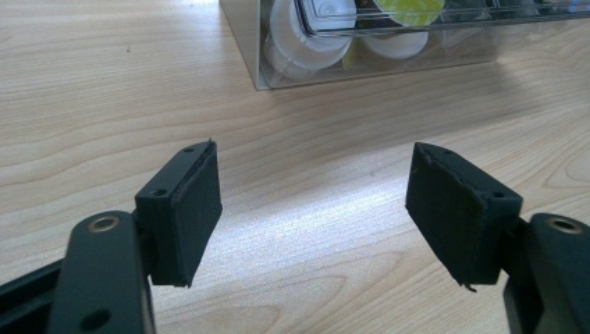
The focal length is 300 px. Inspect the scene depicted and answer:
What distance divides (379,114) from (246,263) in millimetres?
150

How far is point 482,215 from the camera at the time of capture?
73mm

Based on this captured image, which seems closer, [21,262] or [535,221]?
[535,221]

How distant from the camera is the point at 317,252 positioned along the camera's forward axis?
16.8 centimetres

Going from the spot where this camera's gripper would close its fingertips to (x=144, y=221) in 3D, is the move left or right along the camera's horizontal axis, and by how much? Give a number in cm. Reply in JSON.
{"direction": "left", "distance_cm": 4.2}

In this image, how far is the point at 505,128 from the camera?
0.254 meters

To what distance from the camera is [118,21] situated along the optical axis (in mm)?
242

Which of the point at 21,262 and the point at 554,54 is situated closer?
the point at 21,262

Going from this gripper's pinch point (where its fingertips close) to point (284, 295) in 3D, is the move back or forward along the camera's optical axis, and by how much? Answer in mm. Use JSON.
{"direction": "forward", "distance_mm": 45}

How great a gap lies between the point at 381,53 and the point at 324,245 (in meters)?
0.143

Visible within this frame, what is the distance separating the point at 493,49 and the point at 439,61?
0.176 feet

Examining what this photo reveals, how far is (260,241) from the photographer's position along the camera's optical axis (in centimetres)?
16.6

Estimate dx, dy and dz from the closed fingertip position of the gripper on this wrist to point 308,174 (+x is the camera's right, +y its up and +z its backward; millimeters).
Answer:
(4, -9, -87)

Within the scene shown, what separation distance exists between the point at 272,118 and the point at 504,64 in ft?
0.851

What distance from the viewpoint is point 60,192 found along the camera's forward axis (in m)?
0.162

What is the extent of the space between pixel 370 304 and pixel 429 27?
0.155 metres

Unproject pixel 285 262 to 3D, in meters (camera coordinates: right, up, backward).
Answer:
(-0.005, -0.051, -0.162)

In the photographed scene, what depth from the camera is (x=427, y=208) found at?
0.097 m

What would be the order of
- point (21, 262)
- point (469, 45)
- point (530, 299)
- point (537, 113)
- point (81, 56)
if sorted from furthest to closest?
point (537, 113) > point (469, 45) > point (81, 56) > point (21, 262) > point (530, 299)

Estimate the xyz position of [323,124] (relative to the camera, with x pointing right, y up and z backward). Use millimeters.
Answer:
(21, 31, -220)

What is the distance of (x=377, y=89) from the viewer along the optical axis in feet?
0.825

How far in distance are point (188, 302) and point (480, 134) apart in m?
0.244

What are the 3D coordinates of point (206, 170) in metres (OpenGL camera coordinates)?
(-0.028, -0.001, -0.095)

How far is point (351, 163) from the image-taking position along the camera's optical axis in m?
0.205

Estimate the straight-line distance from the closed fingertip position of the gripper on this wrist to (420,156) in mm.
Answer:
38

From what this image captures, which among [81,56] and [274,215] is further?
[81,56]

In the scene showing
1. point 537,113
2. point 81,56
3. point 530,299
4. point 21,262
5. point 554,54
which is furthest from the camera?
point 554,54
